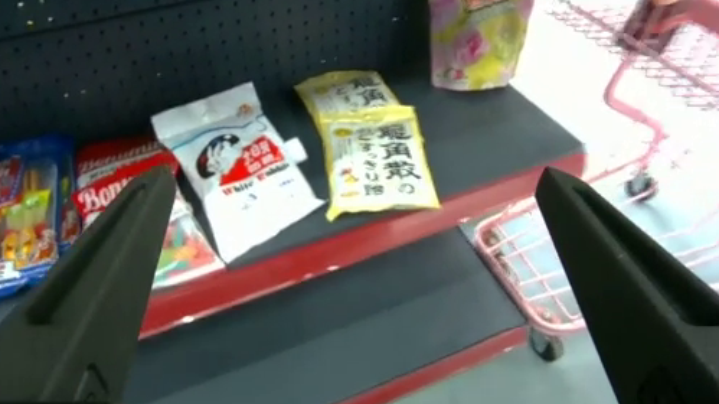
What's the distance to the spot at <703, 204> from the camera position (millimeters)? 1413 millimeters
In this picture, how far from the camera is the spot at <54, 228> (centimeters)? 50.3 centimeters
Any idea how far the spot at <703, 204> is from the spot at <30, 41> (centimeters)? 163.0 centimeters
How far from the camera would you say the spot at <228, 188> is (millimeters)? 541 millimeters
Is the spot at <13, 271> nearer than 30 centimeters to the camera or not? no
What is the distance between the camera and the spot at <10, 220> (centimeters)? 50.3 centimeters
